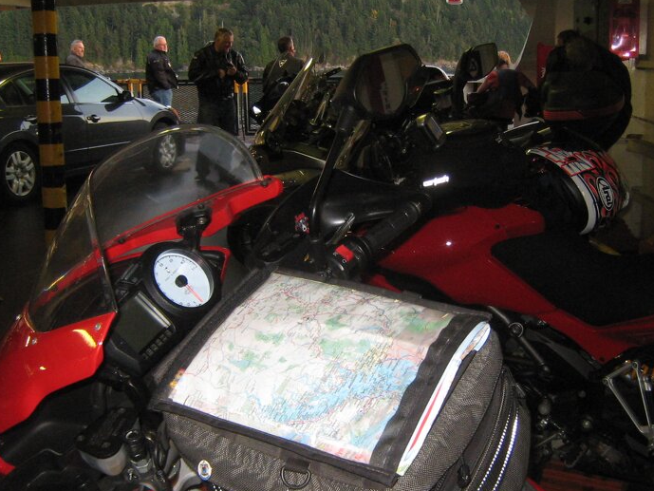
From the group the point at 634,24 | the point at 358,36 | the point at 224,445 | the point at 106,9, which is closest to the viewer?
the point at 224,445

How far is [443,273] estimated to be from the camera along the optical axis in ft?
8.17

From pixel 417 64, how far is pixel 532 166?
1.06 meters

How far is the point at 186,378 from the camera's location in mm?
1190

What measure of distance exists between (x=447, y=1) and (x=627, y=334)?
14.8 meters

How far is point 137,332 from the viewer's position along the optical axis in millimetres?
1361

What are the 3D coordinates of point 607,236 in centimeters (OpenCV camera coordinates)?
(201, -7, 553)

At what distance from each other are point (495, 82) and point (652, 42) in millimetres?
2462

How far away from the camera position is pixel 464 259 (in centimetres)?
247

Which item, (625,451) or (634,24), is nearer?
(625,451)

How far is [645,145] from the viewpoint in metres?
6.59

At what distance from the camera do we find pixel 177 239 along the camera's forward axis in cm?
155

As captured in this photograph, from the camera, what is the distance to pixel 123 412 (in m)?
1.39

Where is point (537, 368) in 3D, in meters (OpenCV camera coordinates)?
(0.68, 0.40, 2.49)

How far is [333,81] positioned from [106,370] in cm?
690

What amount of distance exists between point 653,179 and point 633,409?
4625 mm

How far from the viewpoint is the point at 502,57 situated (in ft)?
37.0

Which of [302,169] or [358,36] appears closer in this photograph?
[302,169]

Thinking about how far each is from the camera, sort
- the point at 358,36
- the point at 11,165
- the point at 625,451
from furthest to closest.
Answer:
the point at 358,36 → the point at 11,165 → the point at 625,451

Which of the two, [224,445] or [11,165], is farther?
[11,165]

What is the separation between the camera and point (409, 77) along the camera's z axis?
1946 millimetres

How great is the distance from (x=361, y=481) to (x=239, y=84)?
11.1 meters

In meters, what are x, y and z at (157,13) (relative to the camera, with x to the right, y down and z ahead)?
(-4.00, -5.47, 19.15)
